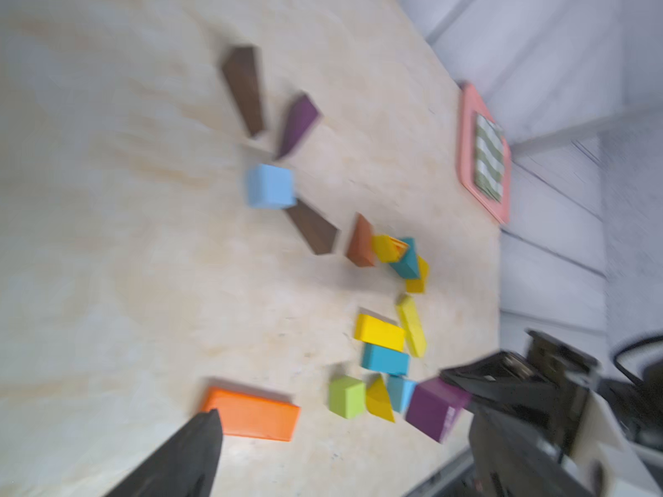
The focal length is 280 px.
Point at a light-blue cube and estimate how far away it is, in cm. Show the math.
Location: (268, 181)
Edge pixels: (246, 186), (293, 186)
Size in pixels = 293 - 246 = 47 px
Physical size ~ 4.0 cm
Depth = focal length * physical size / size in pixels = 280 * 4.0 / 47 = 23.8 cm
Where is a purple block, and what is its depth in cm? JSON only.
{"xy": [438, 402], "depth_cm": 18.7}
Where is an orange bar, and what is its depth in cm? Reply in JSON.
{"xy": [252, 416], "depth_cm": 23.4}
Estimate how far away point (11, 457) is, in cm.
15.1
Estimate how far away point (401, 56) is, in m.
0.45
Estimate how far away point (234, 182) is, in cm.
24.5
